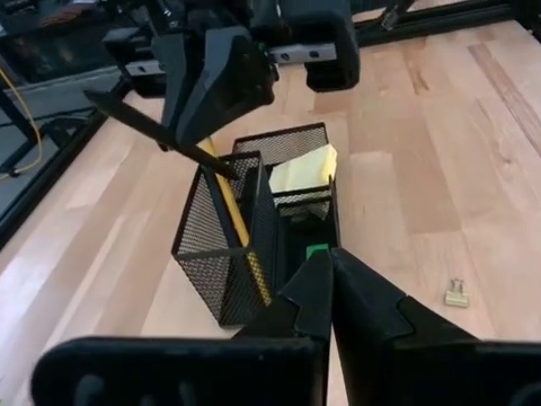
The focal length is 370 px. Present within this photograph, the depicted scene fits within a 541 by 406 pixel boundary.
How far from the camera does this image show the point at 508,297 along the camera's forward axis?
258 millimetres

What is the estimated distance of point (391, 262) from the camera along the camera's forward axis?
1.006 ft

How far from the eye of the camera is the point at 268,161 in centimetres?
42.9

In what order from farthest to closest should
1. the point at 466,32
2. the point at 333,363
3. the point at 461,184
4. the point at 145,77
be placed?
the point at 466,32 > the point at 461,184 > the point at 145,77 > the point at 333,363

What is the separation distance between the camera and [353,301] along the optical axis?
74mm

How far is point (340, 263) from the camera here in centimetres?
9.5

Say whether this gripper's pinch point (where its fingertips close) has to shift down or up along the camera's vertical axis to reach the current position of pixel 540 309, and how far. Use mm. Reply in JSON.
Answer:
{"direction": "down", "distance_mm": 55}

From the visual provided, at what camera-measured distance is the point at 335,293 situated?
0.085 metres

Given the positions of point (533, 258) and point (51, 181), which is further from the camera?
point (51, 181)

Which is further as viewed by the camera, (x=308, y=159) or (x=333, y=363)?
(x=308, y=159)

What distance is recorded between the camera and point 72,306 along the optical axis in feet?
1.190

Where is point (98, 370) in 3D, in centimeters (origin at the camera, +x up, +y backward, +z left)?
(-1.6, -3.6, 1.7)

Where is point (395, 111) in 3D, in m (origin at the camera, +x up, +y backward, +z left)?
(0.120, -0.471, -0.164)

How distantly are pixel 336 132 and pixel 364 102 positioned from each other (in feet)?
0.253

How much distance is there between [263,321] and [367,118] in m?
0.449

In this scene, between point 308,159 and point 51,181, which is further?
point 51,181

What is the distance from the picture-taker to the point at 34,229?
47.7cm

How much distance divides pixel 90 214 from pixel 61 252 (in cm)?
6.1

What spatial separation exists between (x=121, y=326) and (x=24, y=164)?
2870mm

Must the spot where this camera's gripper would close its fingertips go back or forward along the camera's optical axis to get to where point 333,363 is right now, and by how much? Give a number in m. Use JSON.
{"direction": "forward", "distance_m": 0.150}

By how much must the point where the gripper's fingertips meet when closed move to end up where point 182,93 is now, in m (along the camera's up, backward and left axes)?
(0.088, -0.119, 0.070)

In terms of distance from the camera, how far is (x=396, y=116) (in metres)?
0.461

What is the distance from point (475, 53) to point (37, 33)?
7.282 feet

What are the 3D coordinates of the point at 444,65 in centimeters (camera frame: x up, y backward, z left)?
(20.2, -52.4, -25.7)

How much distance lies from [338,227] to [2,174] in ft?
9.863

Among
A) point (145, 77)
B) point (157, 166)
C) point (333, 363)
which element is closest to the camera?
point (333, 363)

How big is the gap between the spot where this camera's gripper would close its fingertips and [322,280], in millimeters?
26
